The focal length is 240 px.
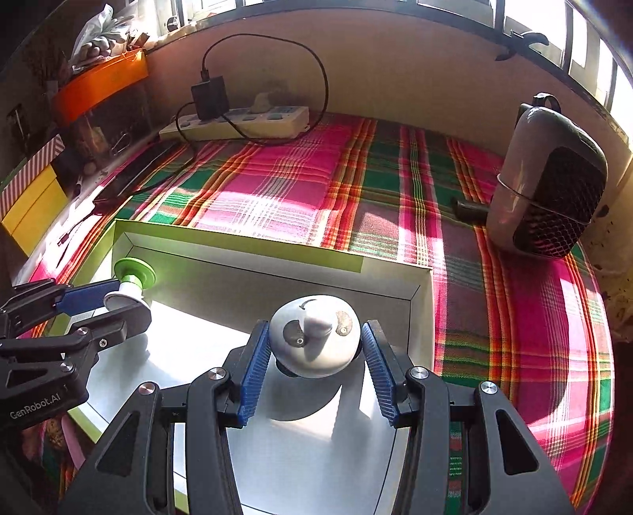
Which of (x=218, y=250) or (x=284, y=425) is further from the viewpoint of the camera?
(x=218, y=250)

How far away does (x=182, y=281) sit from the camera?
157 mm

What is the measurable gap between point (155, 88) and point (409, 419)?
65.3 cm

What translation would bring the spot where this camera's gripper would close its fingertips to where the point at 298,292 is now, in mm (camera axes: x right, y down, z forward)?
(-11, -20, 21)

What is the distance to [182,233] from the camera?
0.480 ft

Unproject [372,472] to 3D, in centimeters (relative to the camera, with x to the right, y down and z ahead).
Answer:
(2.9, 10.4, 8.8)

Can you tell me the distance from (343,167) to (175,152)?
0.263 meters

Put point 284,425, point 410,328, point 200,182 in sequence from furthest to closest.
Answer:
point 200,182
point 410,328
point 284,425

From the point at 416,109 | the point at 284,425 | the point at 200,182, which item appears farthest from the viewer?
the point at 416,109

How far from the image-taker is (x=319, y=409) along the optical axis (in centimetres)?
11.1

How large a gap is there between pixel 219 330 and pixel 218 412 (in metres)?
0.079

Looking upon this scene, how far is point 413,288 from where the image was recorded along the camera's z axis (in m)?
0.134

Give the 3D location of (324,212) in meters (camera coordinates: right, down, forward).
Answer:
(0.008, -0.043, 0.196)

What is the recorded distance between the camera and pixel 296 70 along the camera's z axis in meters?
0.304

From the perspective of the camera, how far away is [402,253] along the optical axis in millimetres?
170

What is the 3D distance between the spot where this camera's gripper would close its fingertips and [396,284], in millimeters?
52

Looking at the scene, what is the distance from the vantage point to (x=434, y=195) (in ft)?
0.708

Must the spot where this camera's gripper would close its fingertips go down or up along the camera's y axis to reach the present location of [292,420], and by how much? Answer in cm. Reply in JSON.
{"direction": "down", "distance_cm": 4.3}

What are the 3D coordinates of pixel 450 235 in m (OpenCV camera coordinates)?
(0.115, -0.026, 0.183)

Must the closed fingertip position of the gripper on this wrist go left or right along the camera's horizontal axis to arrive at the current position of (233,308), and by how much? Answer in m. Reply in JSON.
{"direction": "left", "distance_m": 0.052}

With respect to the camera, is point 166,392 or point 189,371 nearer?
point 166,392

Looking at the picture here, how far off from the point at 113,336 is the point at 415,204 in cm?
24.8

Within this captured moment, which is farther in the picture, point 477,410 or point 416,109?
point 416,109

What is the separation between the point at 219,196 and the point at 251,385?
18.8cm

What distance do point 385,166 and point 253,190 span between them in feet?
0.477

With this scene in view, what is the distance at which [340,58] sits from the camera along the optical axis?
27.2 centimetres

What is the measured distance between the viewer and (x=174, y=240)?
0.155m
